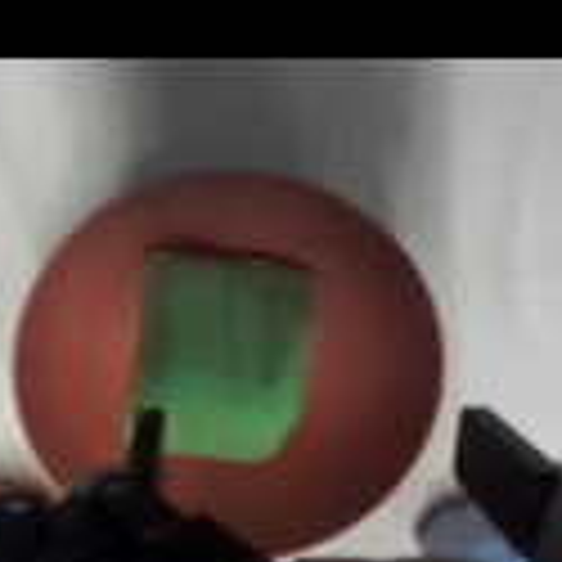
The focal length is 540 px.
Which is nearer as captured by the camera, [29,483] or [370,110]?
[370,110]

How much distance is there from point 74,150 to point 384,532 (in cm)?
26.3

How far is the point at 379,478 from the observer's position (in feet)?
0.775

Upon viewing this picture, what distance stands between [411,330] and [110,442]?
14.8cm

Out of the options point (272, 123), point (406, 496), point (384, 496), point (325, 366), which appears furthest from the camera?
point (406, 496)

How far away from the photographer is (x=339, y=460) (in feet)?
0.840

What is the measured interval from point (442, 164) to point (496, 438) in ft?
0.524

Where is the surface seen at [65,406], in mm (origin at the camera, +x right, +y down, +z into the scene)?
(-98, 57, 234)

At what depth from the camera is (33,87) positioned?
23.9 centimetres

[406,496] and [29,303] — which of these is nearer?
[29,303]

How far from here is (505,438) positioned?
0.426 ft

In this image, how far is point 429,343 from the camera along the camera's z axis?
0.223m

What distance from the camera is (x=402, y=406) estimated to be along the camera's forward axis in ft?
0.786

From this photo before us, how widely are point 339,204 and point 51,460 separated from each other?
0.160 metres

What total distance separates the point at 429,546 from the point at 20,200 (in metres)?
0.278

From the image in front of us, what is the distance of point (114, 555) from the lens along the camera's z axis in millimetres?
92

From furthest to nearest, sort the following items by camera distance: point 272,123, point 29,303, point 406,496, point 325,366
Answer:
point 406,496 → point 325,366 → point 272,123 → point 29,303

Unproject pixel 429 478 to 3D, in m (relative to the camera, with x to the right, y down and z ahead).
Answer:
(0.082, 0.110, 0.300)

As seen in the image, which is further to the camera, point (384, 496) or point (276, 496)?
point (276, 496)

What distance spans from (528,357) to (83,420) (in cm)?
22.3

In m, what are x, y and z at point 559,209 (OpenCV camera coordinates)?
(0.126, -0.031, 0.272)

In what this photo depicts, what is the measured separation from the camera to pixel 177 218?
0.238 meters

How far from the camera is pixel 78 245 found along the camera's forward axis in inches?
7.96
